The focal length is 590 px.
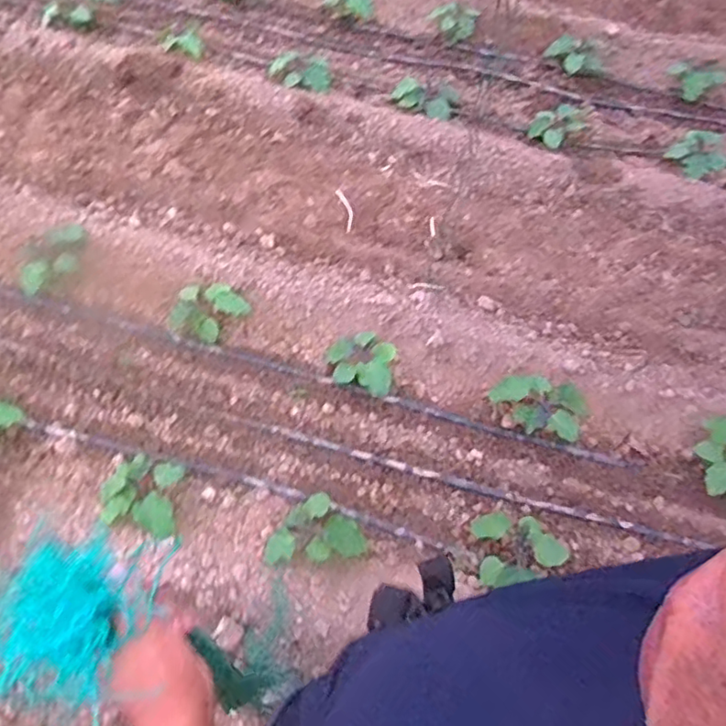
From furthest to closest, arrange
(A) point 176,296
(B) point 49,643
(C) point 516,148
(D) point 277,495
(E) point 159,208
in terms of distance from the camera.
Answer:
(C) point 516,148 > (E) point 159,208 > (A) point 176,296 > (D) point 277,495 > (B) point 49,643

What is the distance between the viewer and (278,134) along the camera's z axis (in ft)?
7.93

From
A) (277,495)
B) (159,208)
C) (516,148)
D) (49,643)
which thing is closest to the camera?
(49,643)

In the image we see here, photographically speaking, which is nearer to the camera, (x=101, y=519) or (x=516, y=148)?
(x=101, y=519)

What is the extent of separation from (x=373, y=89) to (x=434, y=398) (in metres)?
1.56

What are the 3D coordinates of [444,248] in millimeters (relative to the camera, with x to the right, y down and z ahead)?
(299, -420, 2175)

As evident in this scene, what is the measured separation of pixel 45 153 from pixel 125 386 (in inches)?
39.69

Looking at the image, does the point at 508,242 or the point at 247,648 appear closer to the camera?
the point at 247,648

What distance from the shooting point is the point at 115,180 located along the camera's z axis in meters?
2.20

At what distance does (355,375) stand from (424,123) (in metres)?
1.27

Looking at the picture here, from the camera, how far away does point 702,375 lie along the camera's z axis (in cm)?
194.2

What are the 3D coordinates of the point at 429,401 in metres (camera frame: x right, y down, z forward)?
(0.211, 0.123, 1.872)

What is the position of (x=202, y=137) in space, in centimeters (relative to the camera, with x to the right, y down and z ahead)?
(-63.7, -89.5, 234.1)

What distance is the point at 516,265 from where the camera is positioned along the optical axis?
2144mm

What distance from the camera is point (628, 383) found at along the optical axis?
74.99 inches

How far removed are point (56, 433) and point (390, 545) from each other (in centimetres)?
103.0

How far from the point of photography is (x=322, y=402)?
1.84 metres

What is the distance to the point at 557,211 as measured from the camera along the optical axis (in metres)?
2.32

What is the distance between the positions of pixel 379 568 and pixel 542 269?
3.926 feet

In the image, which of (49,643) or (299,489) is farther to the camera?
(299,489)

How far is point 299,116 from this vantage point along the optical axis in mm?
2446

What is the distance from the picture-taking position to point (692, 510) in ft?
5.72

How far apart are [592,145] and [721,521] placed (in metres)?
1.64
